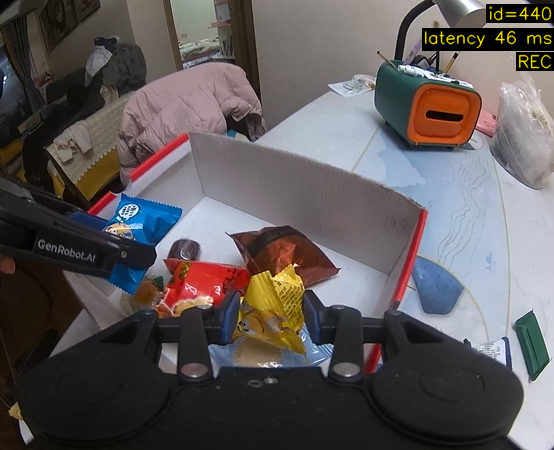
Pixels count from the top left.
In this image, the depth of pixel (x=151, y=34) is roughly 123cm.
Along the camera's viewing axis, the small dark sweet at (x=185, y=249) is 28cm out.
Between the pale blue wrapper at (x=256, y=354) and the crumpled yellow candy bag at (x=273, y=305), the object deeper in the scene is the pale blue wrapper.
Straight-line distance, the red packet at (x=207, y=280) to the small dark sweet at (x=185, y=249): 8cm.
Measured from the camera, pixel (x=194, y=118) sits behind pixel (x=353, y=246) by 46cm.
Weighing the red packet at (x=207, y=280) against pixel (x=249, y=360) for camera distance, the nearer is pixel (x=249, y=360).
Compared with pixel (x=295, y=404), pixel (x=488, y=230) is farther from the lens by 24cm.
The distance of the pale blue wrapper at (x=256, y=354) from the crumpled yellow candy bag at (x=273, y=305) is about 7cm.
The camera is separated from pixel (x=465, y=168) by 38cm.
